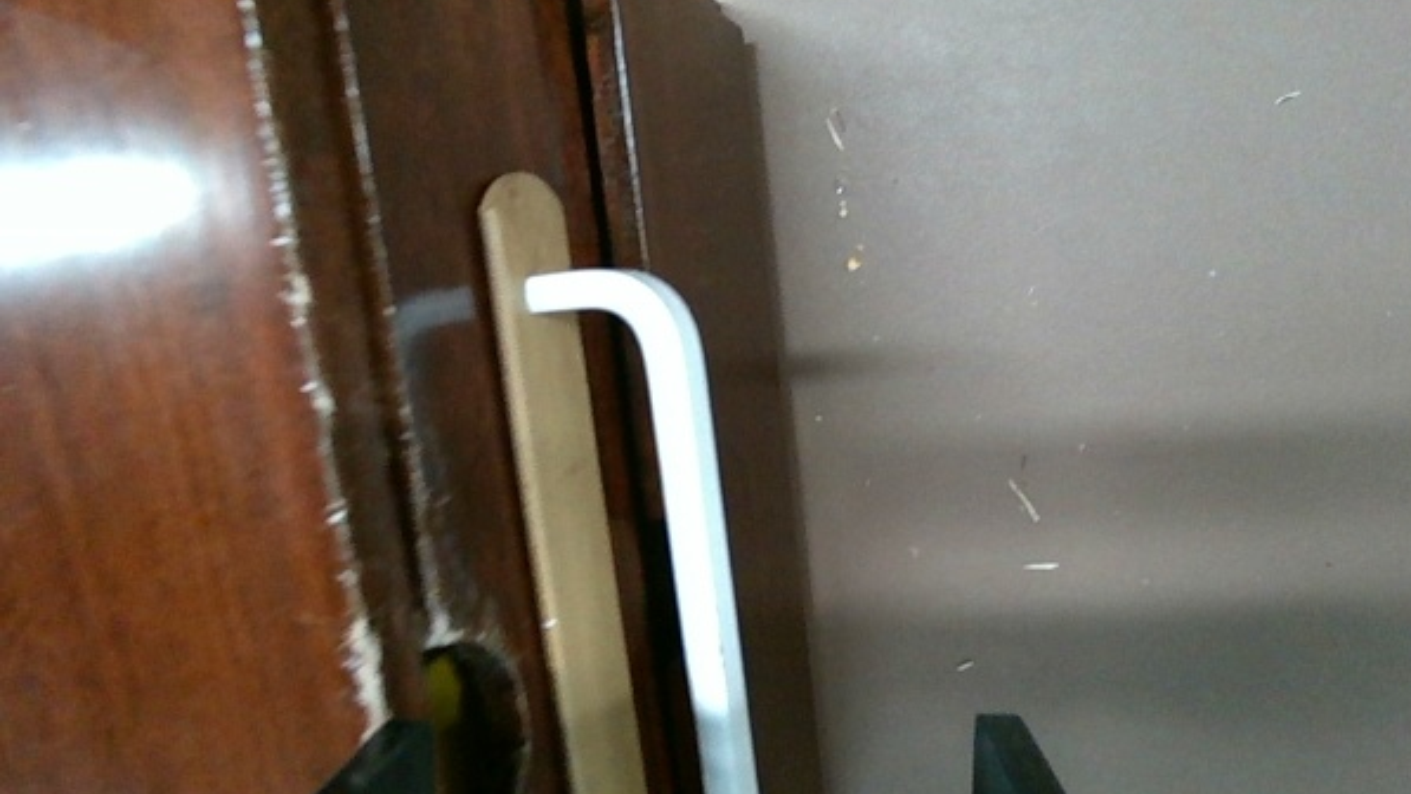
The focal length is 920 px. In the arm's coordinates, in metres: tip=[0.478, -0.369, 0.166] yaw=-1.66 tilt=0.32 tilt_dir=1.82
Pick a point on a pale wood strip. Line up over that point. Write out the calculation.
Pale wood strip: at (556, 594)
Spot straight below the gripper: (734, 694)
Error right in the image ≈ -0.034 m
Error up in the image ≈ 0.020 m
Image right, in the arm's axes = (cos(yaw), sin(yaw)) = (cos(-1.66), sin(-1.66)) = (-0.089, -0.996)
Image up, in the arm's axes = (-sin(yaw), cos(yaw)) = (0.996, -0.089)
Move = error right · image right + error up · image up = -0.034 · (-0.089, -0.996) + 0.020 · (0.996, -0.089) = (0.023, 0.032) m
Target = tip + move = (0.478, -0.369) + (0.023, 0.032) = (0.501, -0.337) m
Distance to move = √(0.023² + 0.032²) = 0.039 m
Lined up already (within 0.02 m)? 0.039 ≥ 0.02, so no
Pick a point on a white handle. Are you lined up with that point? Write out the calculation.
White handle: at (710, 639)
Spot straight below the gripper: (734, 694)
Error right in the image ≈ -0.005 m
Error up in the image ≈ 0.012 m
Image right, in the arm's axes = (cos(yaw), sin(yaw)) = (cos(-1.66), sin(-1.66)) = (-0.089, -0.996)
Image up, in the arm's axes = (-sin(yaw), cos(yaw)) = (0.996, -0.089)
Move = error right · image right + error up · image up = -0.005 · (-0.089, -0.996) + 0.012 · (0.996, -0.089) = (0.012, 0.004) m
Target = tip + move = (0.478, -0.369) + (0.012, 0.004) = (0.490, -0.365) m
Distance to move = √(0.012² + 0.004²) = 0.013 m
Lined up (within 0.02 m)? 0.013 < 0.02, so yes
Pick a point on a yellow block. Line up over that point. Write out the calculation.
Yellow block: at (440, 695)
Spot straight below the gripper: (734, 694)
Error right in the image ≈ -0.038 m
Error up in the image ≈ 0.015 m
Image right, in the arm's axes = (cos(yaw), sin(yaw)) = (cos(-1.66), sin(-1.66)) = (-0.089, -0.996)
Image up, in the arm's axes = (-sin(yaw), cos(yaw)) = (0.996, -0.089)
Move = error right · image right + error up · image up = -0.038 · (-0.089, -0.996) + 0.015 · (0.996, -0.089) = (0.018, 0.037) m
Target = tip + move = (0.478, -0.369) + (0.018, 0.037) = (0.496, -0.332) m
Distance to move = √(0.018² + 0.037²) = 0.041 m
Lined up already (within 0.02 m)? 0.041 ≥ 0.02, so no
